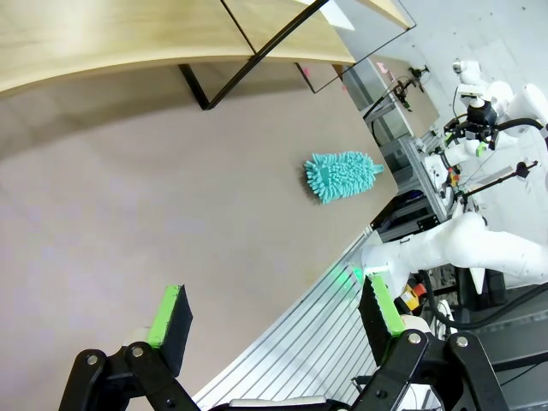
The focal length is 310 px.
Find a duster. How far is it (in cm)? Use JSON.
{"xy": [340, 175], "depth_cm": 72.4}
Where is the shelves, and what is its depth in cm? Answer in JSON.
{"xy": [128, 33], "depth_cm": 30.3}
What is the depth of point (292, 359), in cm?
68.8
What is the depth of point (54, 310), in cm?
30.0
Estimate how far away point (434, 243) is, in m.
0.804
